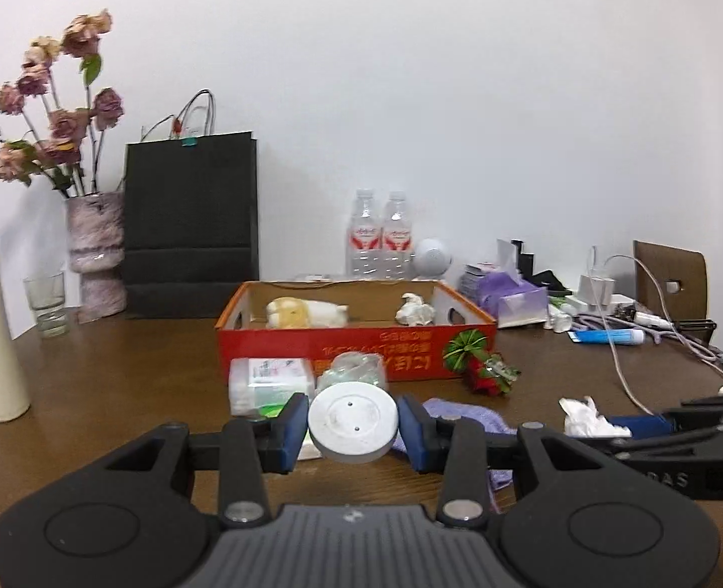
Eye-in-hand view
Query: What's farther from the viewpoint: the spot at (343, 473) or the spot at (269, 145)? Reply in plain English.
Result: The spot at (269, 145) sits farther back.
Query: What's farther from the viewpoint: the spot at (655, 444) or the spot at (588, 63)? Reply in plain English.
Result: The spot at (588, 63) sits farther back.
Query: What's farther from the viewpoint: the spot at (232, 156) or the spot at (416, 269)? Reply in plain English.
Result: The spot at (416, 269) sits farther back.
